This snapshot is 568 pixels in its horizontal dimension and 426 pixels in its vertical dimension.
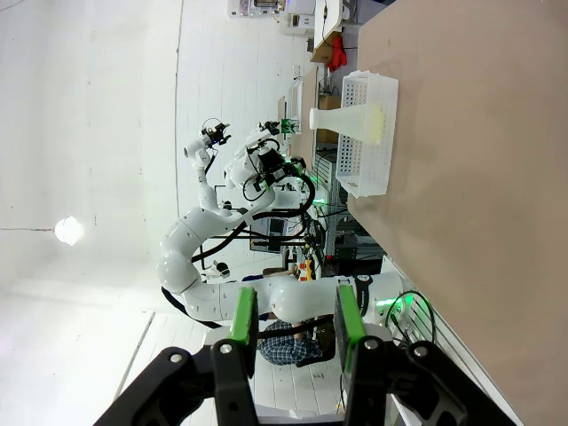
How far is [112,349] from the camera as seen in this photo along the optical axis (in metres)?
3.125

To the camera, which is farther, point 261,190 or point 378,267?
point 378,267

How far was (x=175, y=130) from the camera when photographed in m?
4.419

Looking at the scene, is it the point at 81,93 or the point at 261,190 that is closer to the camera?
the point at 261,190

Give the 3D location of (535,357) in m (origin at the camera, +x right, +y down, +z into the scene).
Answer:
(0.283, 0.157, 0.258)

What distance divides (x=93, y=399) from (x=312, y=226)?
108.42 inches

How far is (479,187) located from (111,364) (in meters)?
3.725

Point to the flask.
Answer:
[351,121]

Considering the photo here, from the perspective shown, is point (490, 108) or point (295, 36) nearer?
point (490, 108)

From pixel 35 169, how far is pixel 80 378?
3.508 metres

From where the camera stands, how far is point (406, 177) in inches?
24.53

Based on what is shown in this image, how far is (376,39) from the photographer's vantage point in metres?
0.731

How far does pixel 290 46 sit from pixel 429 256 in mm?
4580

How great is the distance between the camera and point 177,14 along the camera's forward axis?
12.630ft

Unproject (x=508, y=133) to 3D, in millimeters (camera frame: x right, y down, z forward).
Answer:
(280, -107, 326)

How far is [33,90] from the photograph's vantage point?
3.696m

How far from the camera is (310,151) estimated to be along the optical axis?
1903 millimetres

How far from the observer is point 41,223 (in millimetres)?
4413
